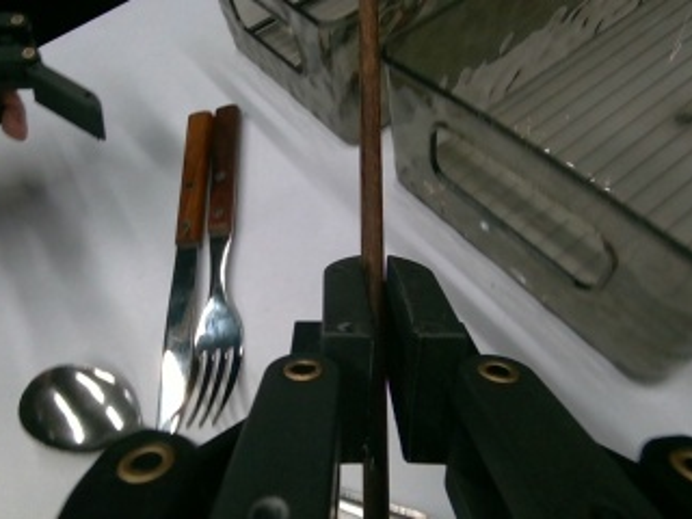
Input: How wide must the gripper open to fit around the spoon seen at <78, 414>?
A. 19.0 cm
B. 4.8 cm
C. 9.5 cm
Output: B. 4.8 cm
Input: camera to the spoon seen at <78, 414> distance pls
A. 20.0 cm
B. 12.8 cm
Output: A. 20.0 cm
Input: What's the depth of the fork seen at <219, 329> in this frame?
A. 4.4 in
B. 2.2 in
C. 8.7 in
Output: C. 8.7 in
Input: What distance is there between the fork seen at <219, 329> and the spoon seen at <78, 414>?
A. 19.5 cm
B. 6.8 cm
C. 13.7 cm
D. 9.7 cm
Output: B. 6.8 cm
